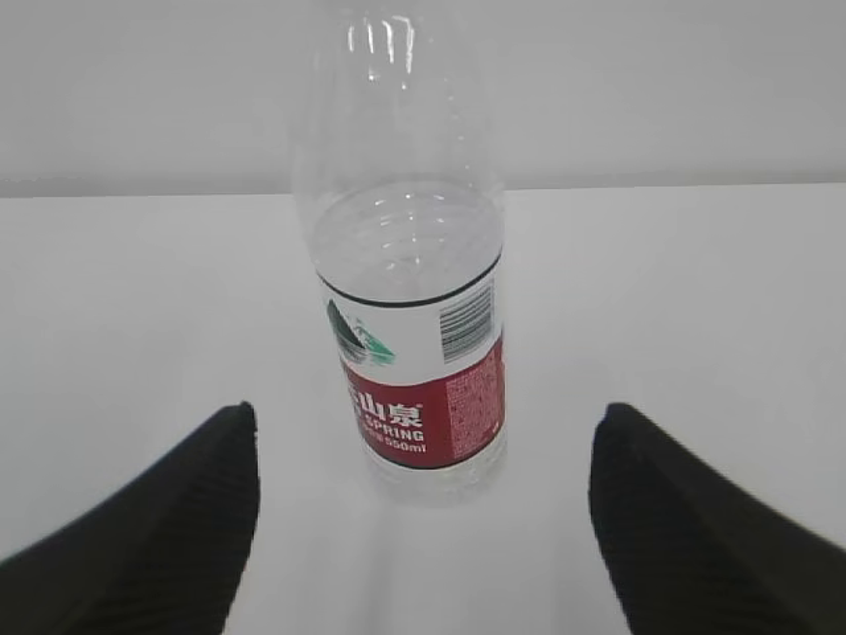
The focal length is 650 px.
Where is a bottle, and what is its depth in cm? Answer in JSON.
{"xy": [398, 191], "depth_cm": 17.8}
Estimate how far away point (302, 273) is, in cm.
40.2
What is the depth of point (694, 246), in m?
0.386
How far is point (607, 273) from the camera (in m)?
0.376
